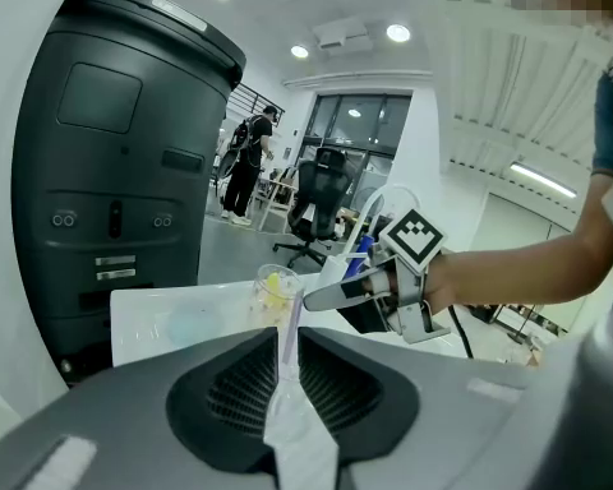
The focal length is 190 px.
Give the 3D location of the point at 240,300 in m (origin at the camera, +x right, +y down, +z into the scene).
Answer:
(-0.119, 0.103, 0.334)

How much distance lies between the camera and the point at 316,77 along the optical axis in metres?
4.86

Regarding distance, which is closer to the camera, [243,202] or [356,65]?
[243,202]

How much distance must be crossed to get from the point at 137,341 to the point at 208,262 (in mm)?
1425

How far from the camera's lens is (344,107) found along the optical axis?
523.2cm

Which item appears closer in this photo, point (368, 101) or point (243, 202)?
point (243, 202)

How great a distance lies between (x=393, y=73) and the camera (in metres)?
3.73

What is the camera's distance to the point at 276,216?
366.9 centimetres

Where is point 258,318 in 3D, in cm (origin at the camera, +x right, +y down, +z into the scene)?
(-8.2, 12.9, 31.9)

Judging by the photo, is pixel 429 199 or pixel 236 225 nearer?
pixel 236 225

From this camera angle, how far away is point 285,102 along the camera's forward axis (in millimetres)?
6134

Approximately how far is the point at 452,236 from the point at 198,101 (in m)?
5.03

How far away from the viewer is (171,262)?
1.587 feet

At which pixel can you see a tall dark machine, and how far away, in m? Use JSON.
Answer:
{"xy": [118, 170], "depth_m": 0.279}

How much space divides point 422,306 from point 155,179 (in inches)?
22.16

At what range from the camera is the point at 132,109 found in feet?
0.81

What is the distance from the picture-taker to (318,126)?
19.039ft

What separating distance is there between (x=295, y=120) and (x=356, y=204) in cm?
373.5
